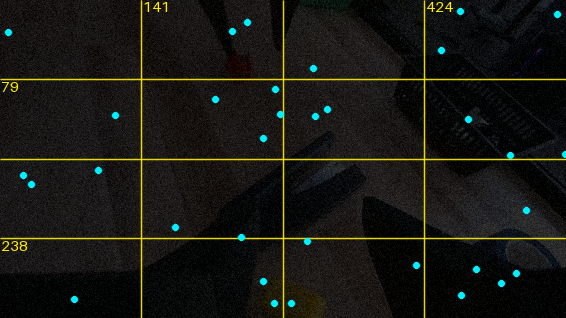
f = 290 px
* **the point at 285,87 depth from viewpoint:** 0.321 m
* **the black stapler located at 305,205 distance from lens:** 0.200 m
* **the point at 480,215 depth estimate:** 0.282 m
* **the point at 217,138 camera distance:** 0.253 m
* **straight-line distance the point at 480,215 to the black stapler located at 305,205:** 0.197 m
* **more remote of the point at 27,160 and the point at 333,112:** The point at 333,112
